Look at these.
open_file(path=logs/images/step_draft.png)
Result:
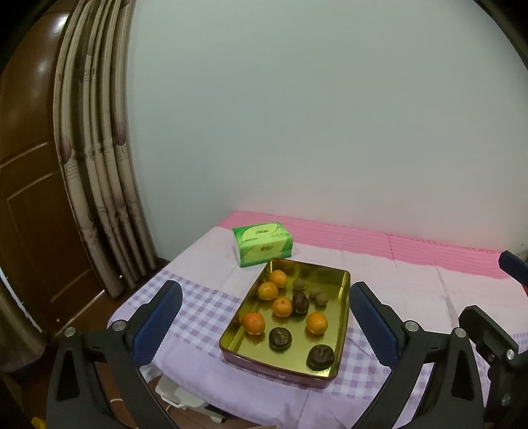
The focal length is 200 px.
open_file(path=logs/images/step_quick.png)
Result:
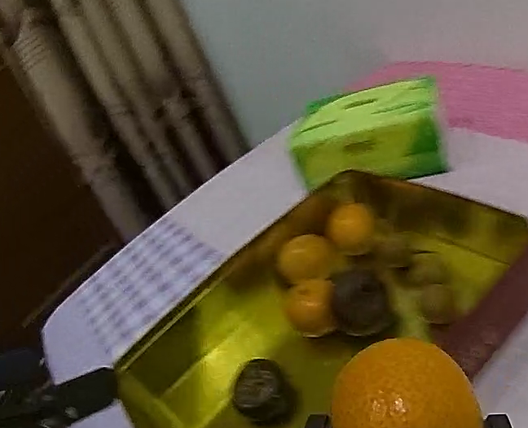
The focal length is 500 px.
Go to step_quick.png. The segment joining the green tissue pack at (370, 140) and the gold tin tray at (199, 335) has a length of 209 millimetres.
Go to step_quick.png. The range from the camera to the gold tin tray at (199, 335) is 352 millimetres.
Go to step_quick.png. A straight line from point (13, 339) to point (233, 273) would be 1260 millimetres long.
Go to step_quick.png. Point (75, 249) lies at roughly 1374 millimetres from the camera.
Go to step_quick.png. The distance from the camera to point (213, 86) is 1286 millimetres.
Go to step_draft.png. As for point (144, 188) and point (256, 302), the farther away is point (144, 188).
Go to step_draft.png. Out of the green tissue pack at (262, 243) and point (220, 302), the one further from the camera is the green tissue pack at (262, 243).
